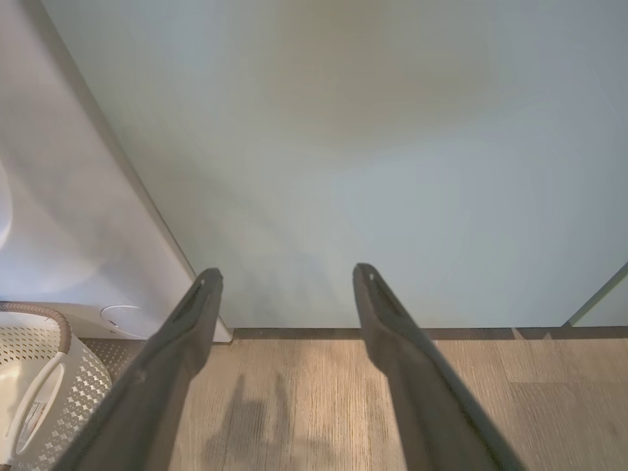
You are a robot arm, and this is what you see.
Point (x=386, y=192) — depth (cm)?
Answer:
24.1 centimeters.
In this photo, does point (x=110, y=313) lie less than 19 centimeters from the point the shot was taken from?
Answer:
No.
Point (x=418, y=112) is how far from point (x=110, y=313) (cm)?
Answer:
43.4 centimeters.
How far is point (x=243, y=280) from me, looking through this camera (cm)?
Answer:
33.4 centimeters.
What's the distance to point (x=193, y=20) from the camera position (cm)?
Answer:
15.3 centimeters.
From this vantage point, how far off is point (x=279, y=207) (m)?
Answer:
0.253 meters.
